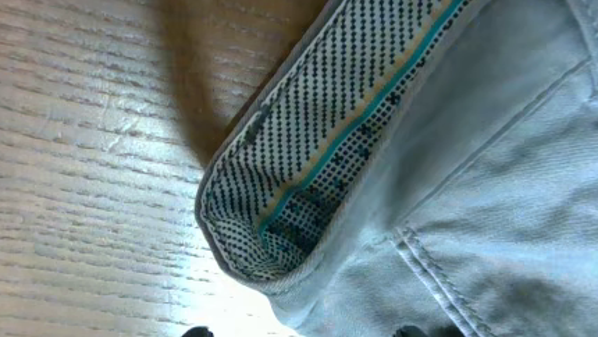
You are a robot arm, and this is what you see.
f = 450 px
camera proximity the point at (310, 226) vs the point at (365, 7) = the point at (365, 7)
point-to-point distance the point at (493, 56)–the point at (310, 226) = 6 centimetres
far object the point at (71, 24) vs the point at (516, 275) = the point at (516, 275)
sensor-to-point at (445, 22) distance = 11 centimetres
distance between the point at (516, 275) and the point at (365, 7) = 9 centimetres
the point at (71, 24)–the point at (445, 22) distance = 8 centimetres
camera-to-point at (493, 56) distance = 11 centimetres
